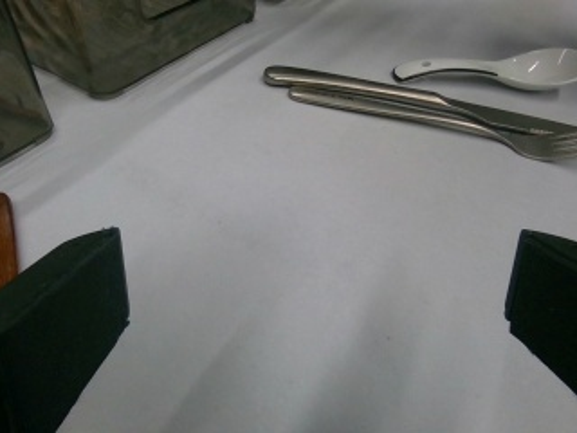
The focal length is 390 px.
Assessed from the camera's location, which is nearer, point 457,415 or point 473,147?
point 457,415

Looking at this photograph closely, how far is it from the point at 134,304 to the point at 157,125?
0.10 m

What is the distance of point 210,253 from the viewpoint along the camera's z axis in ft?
0.52

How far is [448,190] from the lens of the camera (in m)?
0.20

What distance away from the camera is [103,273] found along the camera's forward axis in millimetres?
69

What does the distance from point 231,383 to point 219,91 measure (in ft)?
0.55

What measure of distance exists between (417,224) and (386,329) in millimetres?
58

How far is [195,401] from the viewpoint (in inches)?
4.78

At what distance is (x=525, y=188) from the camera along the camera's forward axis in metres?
0.21

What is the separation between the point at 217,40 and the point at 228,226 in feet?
0.54

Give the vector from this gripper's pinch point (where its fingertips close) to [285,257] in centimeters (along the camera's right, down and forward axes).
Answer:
(-0.9, 0.9, 4.8)

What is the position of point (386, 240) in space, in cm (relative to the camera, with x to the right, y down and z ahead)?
(4.3, 1.1, 17.4)

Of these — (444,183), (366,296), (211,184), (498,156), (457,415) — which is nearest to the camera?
(457,415)

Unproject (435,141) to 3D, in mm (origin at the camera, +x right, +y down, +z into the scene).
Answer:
(85, -43, 227)

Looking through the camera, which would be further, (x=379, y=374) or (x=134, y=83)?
(x=134, y=83)

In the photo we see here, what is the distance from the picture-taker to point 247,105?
0.23 m

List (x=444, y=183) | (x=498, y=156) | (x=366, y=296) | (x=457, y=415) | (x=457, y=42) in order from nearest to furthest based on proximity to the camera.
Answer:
(x=457, y=415) < (x=366, y=296) < (x=444, y=183) < (x=498, y=156) < (x=457, y=42)

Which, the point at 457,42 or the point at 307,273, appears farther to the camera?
the point at 457,42

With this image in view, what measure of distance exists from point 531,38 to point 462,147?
20.0cm

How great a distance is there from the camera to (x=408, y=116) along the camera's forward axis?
23.3cm

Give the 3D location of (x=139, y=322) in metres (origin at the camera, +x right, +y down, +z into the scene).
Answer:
(-0.052, 0.037, 0.135)

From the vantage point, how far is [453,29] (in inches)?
13.36

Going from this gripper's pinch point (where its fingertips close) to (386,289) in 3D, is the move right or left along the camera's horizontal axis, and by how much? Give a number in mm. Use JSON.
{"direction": "right", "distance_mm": 32}

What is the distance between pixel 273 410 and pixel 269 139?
0.13 meters

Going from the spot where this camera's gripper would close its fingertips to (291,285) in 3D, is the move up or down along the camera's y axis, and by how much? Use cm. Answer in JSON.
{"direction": "down", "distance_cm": 2.0}

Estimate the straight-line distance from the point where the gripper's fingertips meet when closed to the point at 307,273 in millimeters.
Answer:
46

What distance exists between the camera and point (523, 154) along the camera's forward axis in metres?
0.23
